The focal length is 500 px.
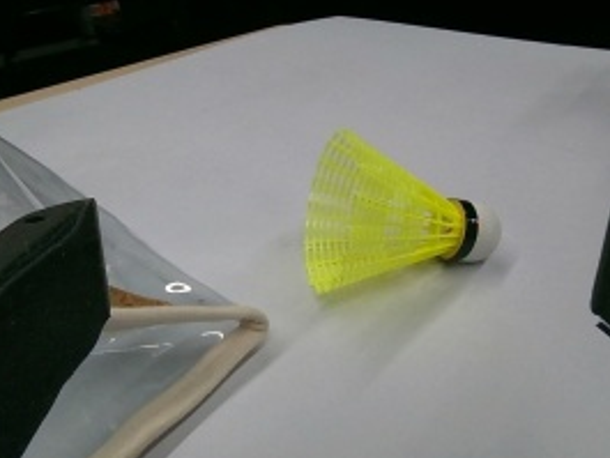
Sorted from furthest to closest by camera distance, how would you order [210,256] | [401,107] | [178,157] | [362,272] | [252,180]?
[401,107] → [178,157] → [252,180] → [210,256] → [362,272]

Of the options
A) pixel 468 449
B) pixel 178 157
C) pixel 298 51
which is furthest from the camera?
pixel 298 51

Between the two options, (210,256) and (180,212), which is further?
(180,212)

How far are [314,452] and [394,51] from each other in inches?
18.22

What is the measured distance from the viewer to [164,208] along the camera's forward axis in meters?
0.26

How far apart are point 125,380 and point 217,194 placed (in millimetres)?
128

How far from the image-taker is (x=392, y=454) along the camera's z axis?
0.14m

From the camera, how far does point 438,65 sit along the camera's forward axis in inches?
18.77

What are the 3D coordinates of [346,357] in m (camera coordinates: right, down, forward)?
(0.014, 0.045, 0.175)

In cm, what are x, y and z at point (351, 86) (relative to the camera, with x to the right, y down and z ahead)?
(4.0, -12.3, 42.6)

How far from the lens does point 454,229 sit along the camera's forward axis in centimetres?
20.3

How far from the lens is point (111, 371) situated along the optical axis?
170 millimetres

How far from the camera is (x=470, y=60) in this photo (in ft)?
1.61

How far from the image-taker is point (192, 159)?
0.31 m

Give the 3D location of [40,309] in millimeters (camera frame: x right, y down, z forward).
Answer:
(-38, 11, 72)

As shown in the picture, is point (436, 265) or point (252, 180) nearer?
point (436, 265)

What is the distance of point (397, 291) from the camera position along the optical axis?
0.670 feet

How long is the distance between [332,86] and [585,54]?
0.29 m

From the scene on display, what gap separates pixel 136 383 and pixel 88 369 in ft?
0.06

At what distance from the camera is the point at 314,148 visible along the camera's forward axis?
1.051ft

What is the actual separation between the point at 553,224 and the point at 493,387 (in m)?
0.12

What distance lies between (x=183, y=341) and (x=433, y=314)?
0.09 meters
